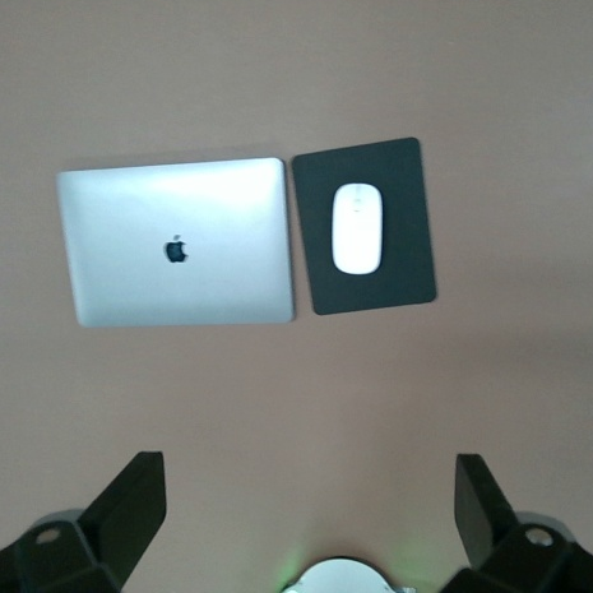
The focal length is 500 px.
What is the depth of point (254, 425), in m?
0.70
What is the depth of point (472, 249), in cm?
62.5
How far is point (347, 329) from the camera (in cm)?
65.9
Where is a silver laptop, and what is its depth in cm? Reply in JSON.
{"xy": [179, 242], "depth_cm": 64.9}
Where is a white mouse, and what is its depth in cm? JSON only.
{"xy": [357, 200], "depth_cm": 61.2}
